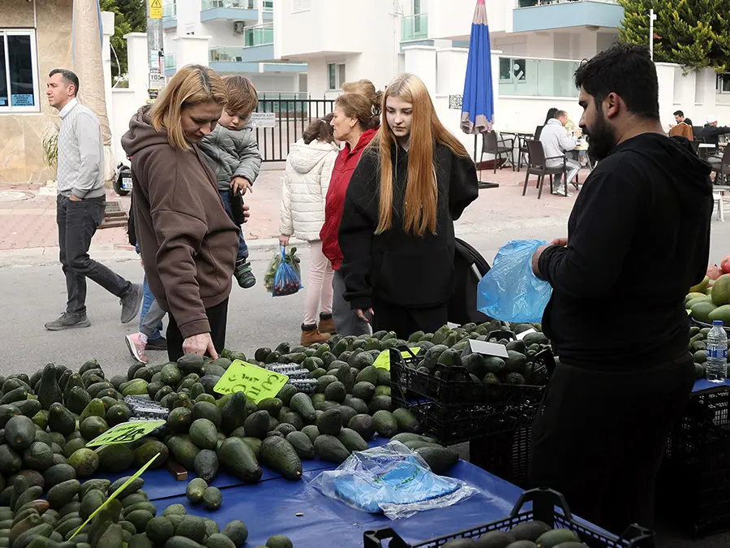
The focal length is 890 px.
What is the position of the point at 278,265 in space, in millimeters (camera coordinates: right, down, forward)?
(-764, -72, 7828)

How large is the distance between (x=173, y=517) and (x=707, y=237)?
6.17 feet

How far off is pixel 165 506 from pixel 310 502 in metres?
0.45

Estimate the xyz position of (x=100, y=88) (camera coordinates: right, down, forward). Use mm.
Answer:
(-4315, -3023, 14397)

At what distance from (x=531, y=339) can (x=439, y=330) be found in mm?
531

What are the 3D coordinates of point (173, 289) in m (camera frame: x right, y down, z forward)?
(-0.83, 0.07, 3.82)

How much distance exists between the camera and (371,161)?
4.54 metres

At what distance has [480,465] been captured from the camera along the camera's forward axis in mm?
3772

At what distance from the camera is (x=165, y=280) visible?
12.5ft

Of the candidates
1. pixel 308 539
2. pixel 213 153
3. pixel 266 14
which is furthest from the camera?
pixel 266 14

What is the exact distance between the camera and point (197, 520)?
7.96ft

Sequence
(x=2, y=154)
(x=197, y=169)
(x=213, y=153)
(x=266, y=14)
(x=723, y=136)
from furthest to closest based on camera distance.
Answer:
(x=266, y=14)
(x=723, y=136)
(x=2, y=154)
(x=213, y=153)
(x=197, y=169)

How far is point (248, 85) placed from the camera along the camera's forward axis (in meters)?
5.97

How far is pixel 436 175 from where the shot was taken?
455cm

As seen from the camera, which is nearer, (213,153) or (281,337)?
(213,153)

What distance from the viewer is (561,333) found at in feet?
9.43

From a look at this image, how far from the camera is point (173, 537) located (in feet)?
7.81

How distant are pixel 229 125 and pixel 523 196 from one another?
12.6 m

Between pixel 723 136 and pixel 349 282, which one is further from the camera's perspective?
pixel 723 136

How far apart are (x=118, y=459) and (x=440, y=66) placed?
20116mm

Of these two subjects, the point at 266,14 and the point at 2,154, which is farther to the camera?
the point at 266,14

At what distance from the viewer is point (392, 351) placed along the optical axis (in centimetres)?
348

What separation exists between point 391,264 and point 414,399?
1186 mm
